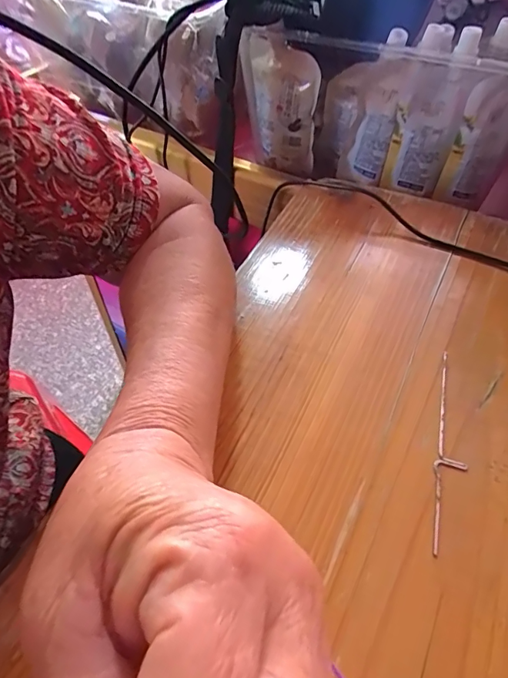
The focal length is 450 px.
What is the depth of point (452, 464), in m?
0.245
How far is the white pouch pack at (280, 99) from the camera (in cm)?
46.2
